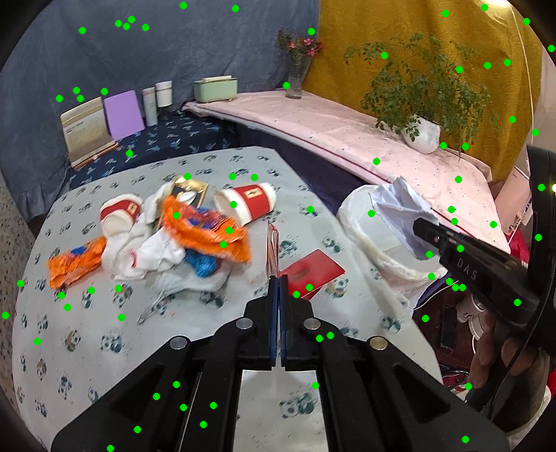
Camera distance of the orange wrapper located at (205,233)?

0.228 metres

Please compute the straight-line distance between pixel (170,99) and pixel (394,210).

1.077 metres

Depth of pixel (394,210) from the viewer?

0.206 metres

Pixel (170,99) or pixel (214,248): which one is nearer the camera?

pixel (214,248)

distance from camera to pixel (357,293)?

0.263 metres

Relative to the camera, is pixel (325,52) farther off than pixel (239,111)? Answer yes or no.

yes

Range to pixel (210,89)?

0.794 metres

